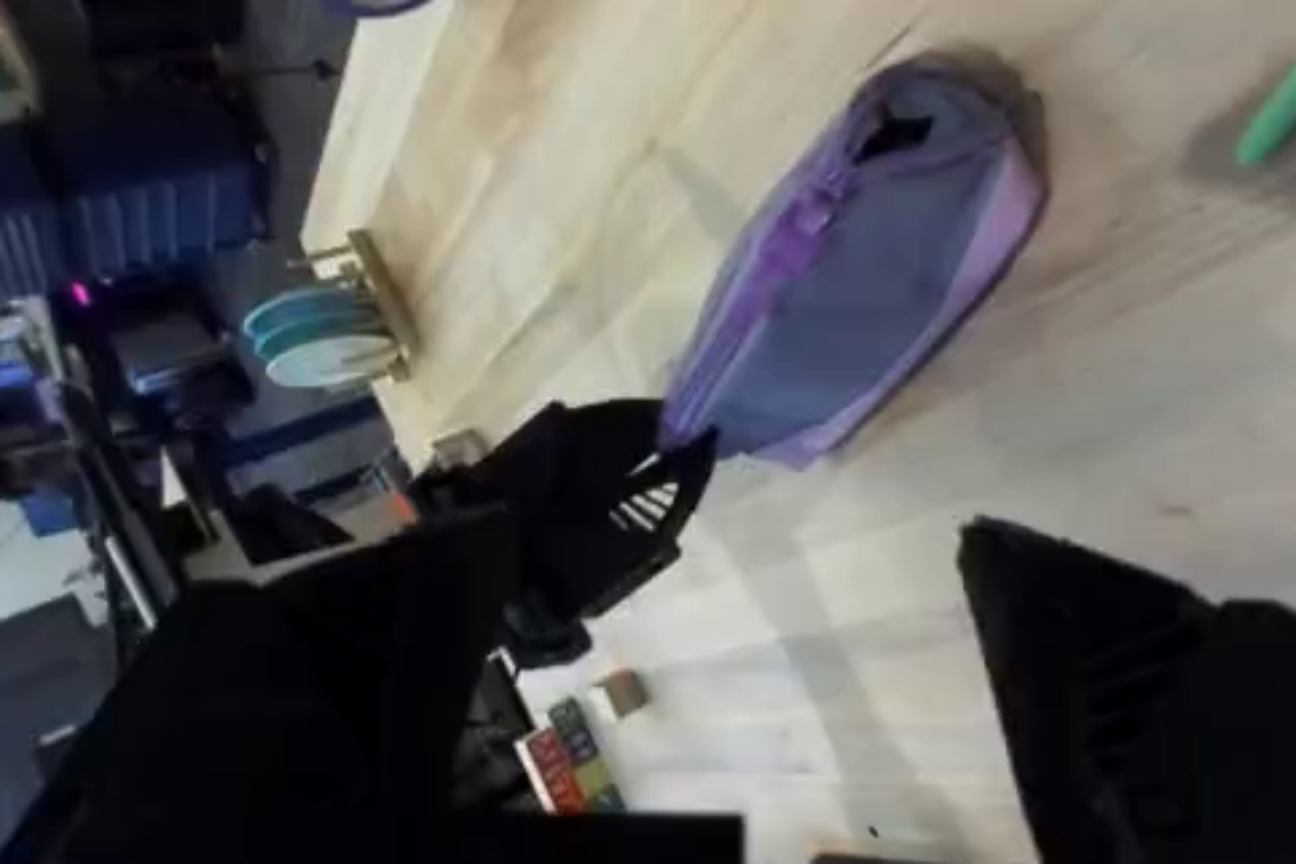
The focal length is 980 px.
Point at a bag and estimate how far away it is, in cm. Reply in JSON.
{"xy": [886, 232], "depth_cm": 33.5}
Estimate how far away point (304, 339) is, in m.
0.852
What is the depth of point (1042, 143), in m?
0.354
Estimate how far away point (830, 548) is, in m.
0.550
